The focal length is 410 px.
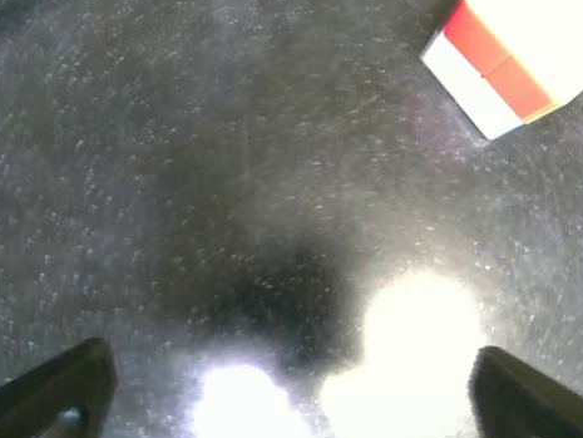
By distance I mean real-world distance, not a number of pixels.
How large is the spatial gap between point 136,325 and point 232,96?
0.114 m

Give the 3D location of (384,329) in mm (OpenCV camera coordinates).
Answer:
(41, 49, 183)

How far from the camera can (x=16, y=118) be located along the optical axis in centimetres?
19.2

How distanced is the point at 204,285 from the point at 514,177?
0.492 feet

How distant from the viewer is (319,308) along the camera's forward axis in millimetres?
184

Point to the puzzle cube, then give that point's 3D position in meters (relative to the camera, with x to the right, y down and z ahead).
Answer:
[552, 50], at (0.091, -0.058, 0.142)

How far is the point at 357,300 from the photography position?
0.184m

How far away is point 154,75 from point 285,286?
0.116 m

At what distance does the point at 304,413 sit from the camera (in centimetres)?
17.9

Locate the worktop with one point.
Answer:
(144,182)

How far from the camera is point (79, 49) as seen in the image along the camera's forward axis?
0.194 m

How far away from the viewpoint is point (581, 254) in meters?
0.185

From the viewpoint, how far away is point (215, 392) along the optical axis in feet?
0.593

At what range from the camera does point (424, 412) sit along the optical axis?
0.587 feet

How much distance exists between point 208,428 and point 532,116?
186mm

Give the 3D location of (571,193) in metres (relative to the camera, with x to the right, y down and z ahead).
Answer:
(0.128, -0.011, 0.187)
